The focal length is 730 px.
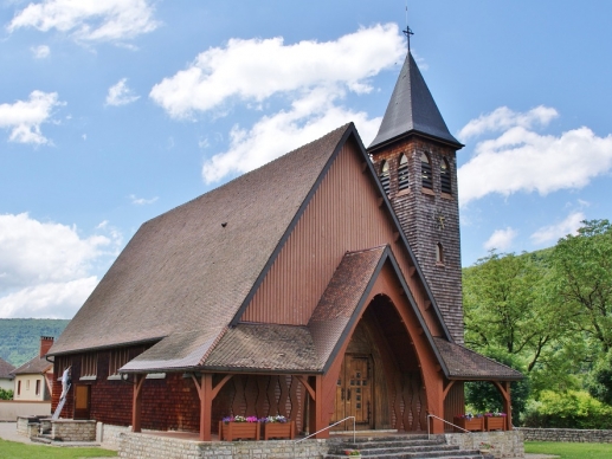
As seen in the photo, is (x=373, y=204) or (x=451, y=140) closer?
(x=373, y=204)

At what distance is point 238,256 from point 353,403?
18.4 ft

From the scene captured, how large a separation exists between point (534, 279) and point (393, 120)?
50.6 ft

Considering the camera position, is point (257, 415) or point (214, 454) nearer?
point (214, 454)

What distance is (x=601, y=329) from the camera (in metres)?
35.2

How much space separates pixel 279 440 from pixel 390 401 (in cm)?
595

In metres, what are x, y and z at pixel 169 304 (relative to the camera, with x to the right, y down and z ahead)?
(-4.44, 2.45, 23.79)

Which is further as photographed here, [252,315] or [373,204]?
[373,204]

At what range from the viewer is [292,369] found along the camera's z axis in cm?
1773

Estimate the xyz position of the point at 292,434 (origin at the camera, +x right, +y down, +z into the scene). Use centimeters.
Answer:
(-32, 496, 1772)

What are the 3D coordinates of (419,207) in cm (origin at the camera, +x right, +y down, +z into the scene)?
(454, -88, 2950)

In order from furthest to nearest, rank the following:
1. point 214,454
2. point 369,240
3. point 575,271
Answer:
point 575,271 > point 369,240 > point 214,454

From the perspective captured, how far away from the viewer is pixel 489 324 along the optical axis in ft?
132

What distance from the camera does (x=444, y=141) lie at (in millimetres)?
30948

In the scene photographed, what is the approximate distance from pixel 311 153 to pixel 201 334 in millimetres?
7674

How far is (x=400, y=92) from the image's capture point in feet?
107

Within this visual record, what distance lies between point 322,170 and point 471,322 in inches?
832

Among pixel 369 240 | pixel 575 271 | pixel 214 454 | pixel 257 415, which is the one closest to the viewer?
pixel 214 454

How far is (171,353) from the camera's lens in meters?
19.3

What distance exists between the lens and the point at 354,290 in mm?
20255

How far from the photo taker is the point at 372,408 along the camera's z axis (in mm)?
22136

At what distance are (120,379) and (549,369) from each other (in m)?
21.9

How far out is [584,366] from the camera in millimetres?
37777
